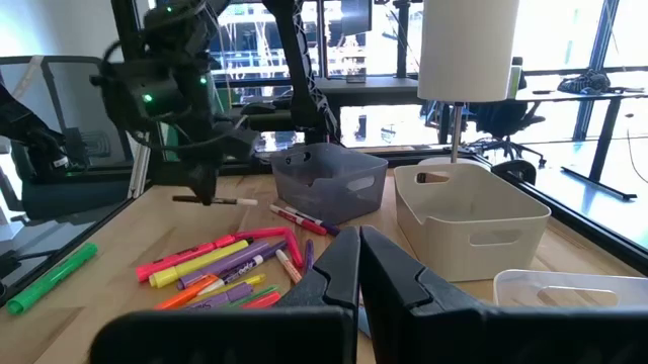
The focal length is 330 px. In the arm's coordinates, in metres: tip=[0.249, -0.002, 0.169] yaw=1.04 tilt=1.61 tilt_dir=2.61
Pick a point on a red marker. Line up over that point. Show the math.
Red marker: at (198, 251)
Going straight down, the gripper lands: below the picture
Gap right in the picture ≈ -0.188 m
Gap up in the picture ≈ 0.272 m
Picture right, in the arm's axes = (cos(yaw), sin(yaw)) = (cos(1.04), sin(1.04)) = (0.506, 0.862)
Picture up, in the arm's axes = (-sin(yaw), cos(yaw)) = (-0.862, 0.506)
Move = gap right × picture right + gap up × picture up = -0.188 × (0.506, 0.862) + 0.272 × (-0.862, 0.506) = (-0.330, -0.024) m
Goal = tip + move = (0.249, -0.002) + (-0.330, -0.024) = (-0.081, -0.026) m
Distance to move = √((-0.330)² + (-0.024)²) = 0.331 m
Lined up before the move (within 0.02 m)? 0.331 ≥ 0.02, so no
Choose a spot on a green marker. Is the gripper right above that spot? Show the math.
Green marker: at (27, 297)
Going straight down, the gripper lands: below the picture
Gap right in the picture ≈ -0.343 m
Gap up in the picture ≈ 0.193 m
Picture right, in the arm's axes = (cos(yaw), sin(yaw)) = (cos(1.04), sin(1.04)) = (0.506, 0.862)
Picture up, in the arm's axes = (-sin(yaw), cos(yaw)) = (-0.862, 0.506)
Move = gap right × picture right + gap up × picture up = -0.343 × (0.506, 0.862) + 0.193 × (-0.862, 0.506) = (-0.340, -0.198) m
Goal = tip + move = (0.249, -0.002) + (-0.340, -0.198) = (-0.091, -0.200) m
Distance to move = √((-0.340)² + (-0.198)²) = 0.393 m
Lined up (within 0.02 m)? 0.393 ≥ 0.02, so no
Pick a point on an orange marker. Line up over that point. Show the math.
Orange marker: at (187, 294)
Going straight down, the gripper lands: below the picture
Gap right in the picture ≈ -0.172 m
Gap up in the picture ≈ 0.196 m
Picture right, in the arm's axes = (cos(yaw), sin(yaw)) = (cos(1.04), sin(1.04)) = (0.506, 0.862)
Picture up, in the arm's axes = (-sin(yaw), cos(yaw)) = (-0.862, 0.506)
Move = gap right × picture right + gap up × picture up = -0.172 × (0.506, 0.862) + 0.196 × (-0.862, 0.506) = (-0.256, -0.049) m
Goal = tip + move = (0.249, -0.002) + (-0.256, -0.049) = (-0.007, -0.051) m
Distance to move = √((-0.256)² + (-0.049)²) = 0.261 m
Lined up before the move (within 0.02 m)? 0.261 ≥ 0.02, so no
